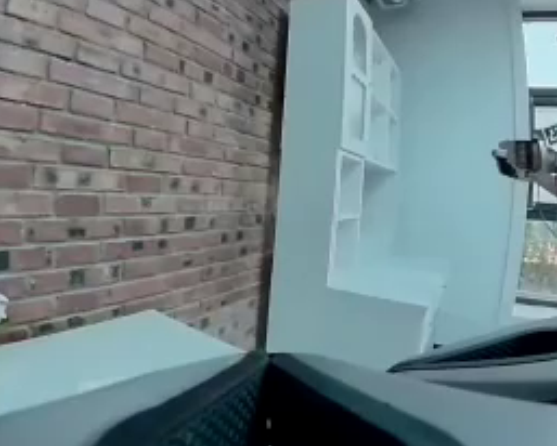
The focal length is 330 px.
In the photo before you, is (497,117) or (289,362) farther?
(497,117)

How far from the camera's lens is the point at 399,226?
213.3 cm

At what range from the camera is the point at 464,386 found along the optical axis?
0.102m

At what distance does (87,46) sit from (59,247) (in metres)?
0.465

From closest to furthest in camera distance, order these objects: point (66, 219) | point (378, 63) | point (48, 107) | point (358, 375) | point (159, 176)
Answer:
point (358, 375), point (48, 107), point (66, 219), point (159, 176), point (378, 63)

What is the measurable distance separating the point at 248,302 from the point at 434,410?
4.168 ft

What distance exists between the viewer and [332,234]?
1159 mm

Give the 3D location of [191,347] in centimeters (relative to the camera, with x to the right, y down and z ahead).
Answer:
(-18.3, 27.1, 66.9)

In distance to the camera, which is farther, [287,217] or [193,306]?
[287,217]

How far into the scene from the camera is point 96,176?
694 mm

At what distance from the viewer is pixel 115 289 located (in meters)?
0.776

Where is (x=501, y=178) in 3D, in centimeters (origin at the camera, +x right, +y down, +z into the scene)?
(142.1, -26.3, 185.6)

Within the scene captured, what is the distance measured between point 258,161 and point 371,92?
62.0 cm

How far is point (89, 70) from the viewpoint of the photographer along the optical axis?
630mm

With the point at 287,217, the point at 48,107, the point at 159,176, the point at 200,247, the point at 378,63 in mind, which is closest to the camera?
the point at 48,107

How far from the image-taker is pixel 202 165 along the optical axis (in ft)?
3.246

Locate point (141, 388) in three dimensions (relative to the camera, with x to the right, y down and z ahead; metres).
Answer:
(-0.036, 0.045, 0.079)

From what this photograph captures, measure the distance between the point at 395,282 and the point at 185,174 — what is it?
91.0 centimetres

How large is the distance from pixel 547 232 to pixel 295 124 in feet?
6.839

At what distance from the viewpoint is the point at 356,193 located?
1.342m

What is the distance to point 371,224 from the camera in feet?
6.434

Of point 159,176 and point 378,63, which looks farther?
point 378,63

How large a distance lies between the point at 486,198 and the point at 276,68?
5.123 feet
